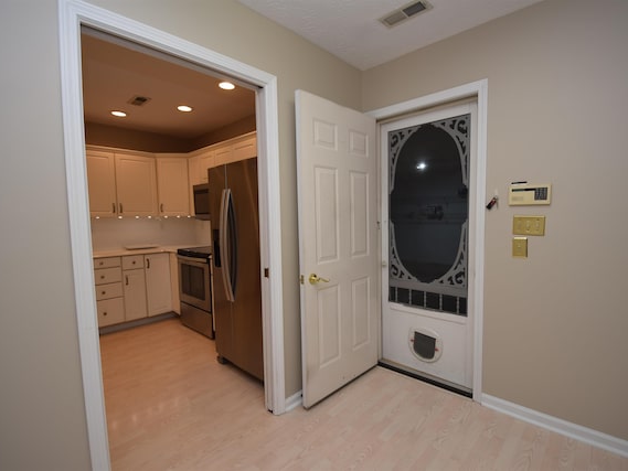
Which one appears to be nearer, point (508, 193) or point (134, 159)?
point (508, 193)

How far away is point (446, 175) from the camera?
2.35m

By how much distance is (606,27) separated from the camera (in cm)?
159

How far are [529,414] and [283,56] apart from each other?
9.39 ft

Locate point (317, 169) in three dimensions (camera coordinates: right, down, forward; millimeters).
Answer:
(28, -458, 2128)

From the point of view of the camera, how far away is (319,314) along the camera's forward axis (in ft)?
7.25

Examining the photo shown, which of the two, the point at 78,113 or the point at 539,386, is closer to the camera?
the point at 78,113

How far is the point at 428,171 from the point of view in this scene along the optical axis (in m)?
2.44

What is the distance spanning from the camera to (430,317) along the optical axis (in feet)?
8.22

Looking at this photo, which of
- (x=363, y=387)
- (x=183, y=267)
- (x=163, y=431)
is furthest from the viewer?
(x=183, y=267)

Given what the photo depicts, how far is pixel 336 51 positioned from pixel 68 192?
2.02 metres

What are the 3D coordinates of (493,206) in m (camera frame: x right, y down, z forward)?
(1.21, -0.19, 2.01)

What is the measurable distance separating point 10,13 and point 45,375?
4.54 feet

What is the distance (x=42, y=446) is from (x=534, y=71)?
311 cm

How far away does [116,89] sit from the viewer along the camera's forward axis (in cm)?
301

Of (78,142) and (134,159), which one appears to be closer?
(78,142)

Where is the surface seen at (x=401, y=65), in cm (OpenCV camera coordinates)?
(70, -136, 244)

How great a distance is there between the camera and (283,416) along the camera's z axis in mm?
2137

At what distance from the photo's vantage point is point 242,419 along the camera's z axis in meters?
2.13

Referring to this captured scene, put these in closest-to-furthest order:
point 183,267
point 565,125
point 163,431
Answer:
point 565,125 < point 163,431 < point 183,267

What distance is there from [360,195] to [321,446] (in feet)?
5.67

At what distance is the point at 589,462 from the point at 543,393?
371 mm

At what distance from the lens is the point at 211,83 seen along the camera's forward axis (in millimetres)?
2807
